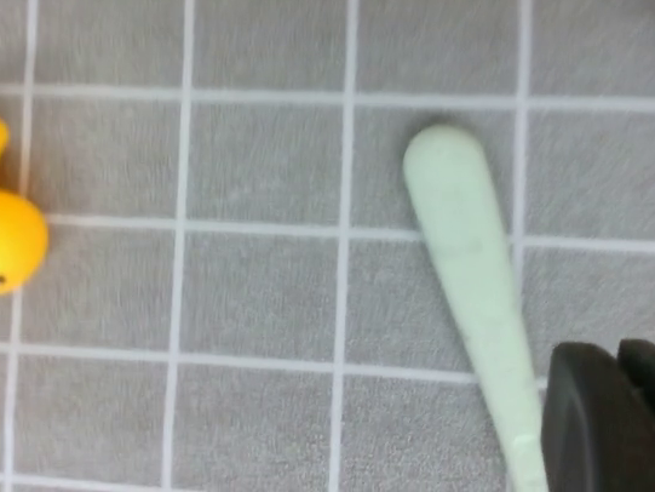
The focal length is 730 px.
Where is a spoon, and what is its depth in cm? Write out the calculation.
Position in the image: (471, 273)
Endpoints: (454, 319), (521, 299)
Apparent size = sqrt((521 - 454)^2 + (319 - 299)^2) = 70 px
Real size: about 2.0 cm
Distance from the camera = focal length * real size / apparent size = 730 * 2.0 / 70 = 20.9 cm
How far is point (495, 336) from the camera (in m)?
0.216
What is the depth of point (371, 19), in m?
0.228
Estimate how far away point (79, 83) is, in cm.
23.7
